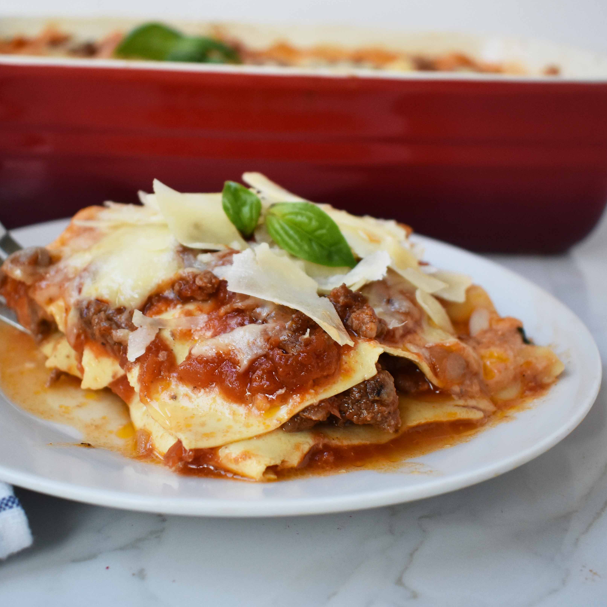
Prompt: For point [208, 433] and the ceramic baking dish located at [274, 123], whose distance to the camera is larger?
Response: Probably the ceramic baking dish located at [274, 123].

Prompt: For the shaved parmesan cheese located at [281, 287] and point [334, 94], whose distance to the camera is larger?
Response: Probably point [334, 94].

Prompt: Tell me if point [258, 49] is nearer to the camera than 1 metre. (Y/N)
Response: Y

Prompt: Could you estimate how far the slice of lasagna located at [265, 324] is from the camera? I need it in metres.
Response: Roughly 0.283 metres from the viewpoint.

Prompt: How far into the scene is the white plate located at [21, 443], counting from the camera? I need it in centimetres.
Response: About 26.7 centimetres.

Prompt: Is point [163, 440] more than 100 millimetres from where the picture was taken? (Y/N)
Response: Y

